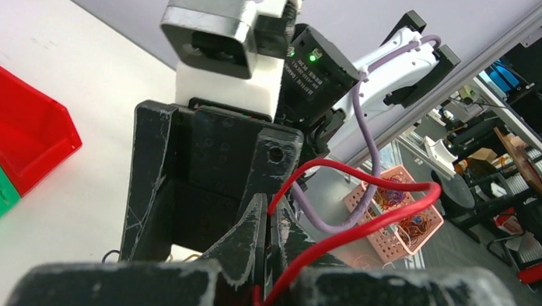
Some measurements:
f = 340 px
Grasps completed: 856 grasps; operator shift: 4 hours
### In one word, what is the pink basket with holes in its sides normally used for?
Storage

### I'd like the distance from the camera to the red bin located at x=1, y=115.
about 48.7 cm

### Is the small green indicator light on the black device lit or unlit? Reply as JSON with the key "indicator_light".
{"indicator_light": "lit"}

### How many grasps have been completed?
A total of 856 grasps have been completed.

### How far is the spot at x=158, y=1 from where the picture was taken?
about 78.5 cm

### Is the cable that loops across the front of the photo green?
No, the cable looping across the front is red.

